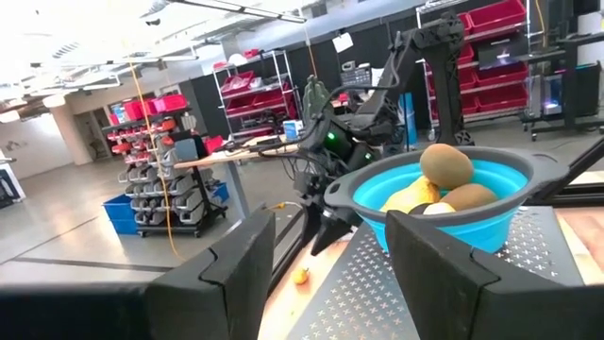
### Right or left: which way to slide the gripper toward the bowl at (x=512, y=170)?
right

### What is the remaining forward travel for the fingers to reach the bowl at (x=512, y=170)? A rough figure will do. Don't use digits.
twenty-one centimetres

